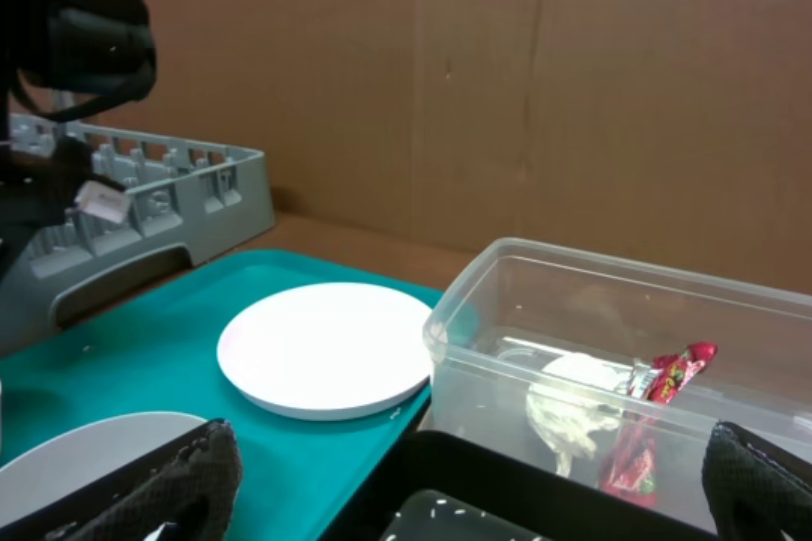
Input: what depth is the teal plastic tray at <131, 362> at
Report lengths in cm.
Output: 39 cm.
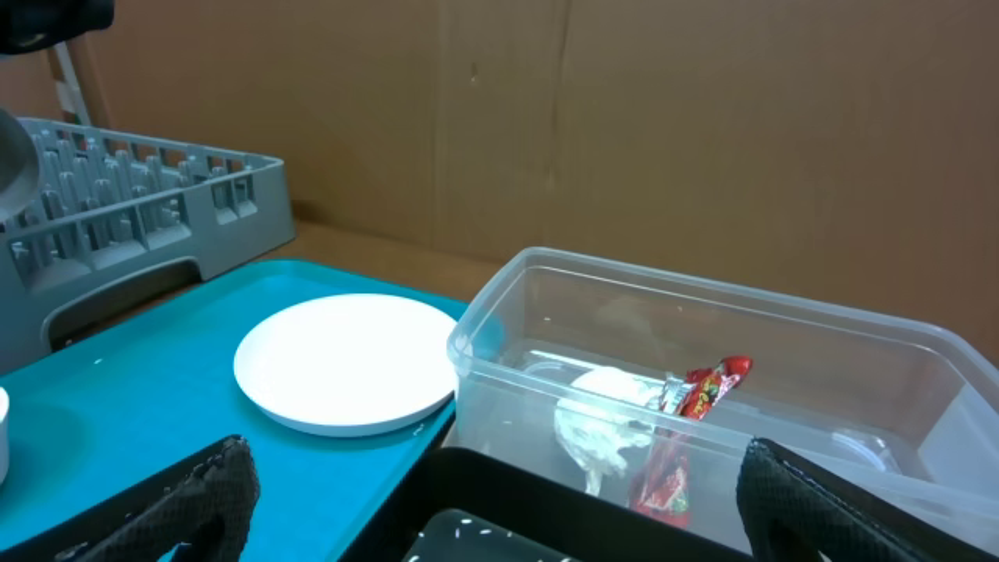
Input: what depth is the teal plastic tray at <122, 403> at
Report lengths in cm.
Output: 37 cm.
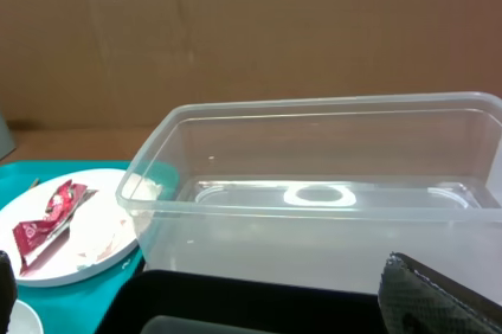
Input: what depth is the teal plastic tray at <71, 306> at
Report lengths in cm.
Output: 33 cm.
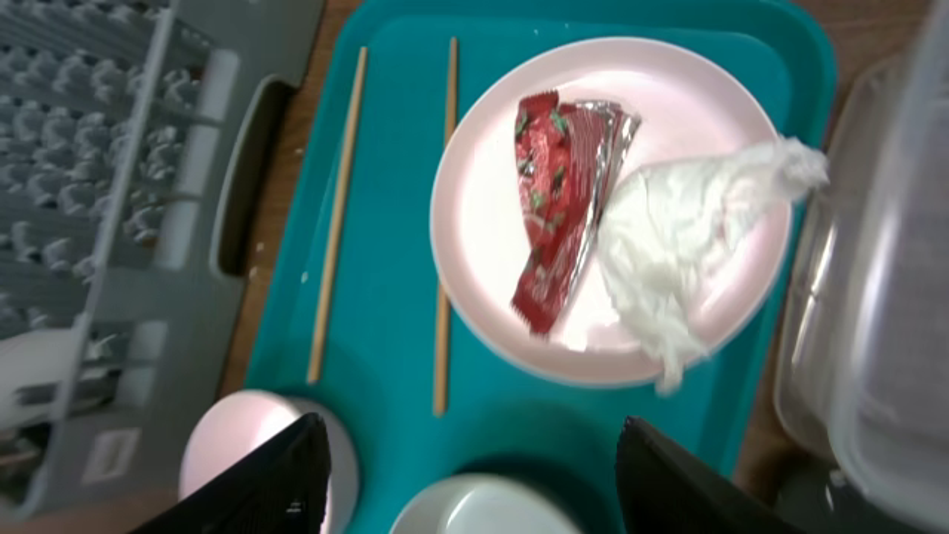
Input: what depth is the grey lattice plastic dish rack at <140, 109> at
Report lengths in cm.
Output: 28 cm.
